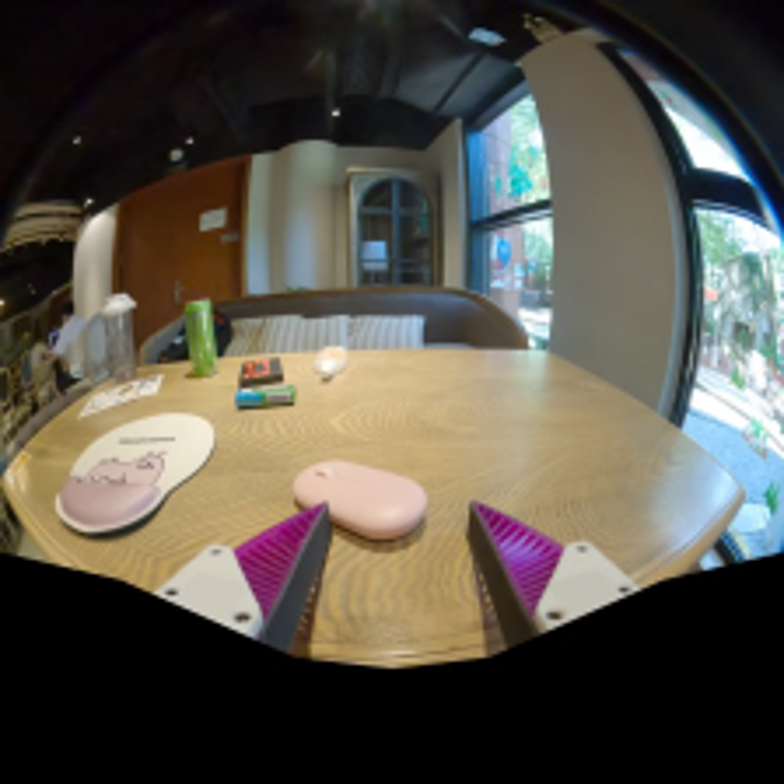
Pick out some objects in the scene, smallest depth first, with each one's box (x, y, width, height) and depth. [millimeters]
1. pink computer mouse: [294, 462, 133, 77]; 186 mm
2. green battery pack: [234, 385, 64, 25]; 385 mm
3. green can: [186, 301, 31, 77]; 480 mm
4. black red small box: [238, 357, 46, 31]; 489 mm
5. striped cushion: [224, 315, 126, 42]; 1337 mm
6. striped cushion: [350, 315, 74, 35]; 1379 mm
7. brown sofa: [140, 287, 388, 77]; 1498 mm
8. glass door cabinet: [350, 172, 91, 115]; 2362 mm
9. brown wooden door: [116, 158, 132, 188]; 2459 mm

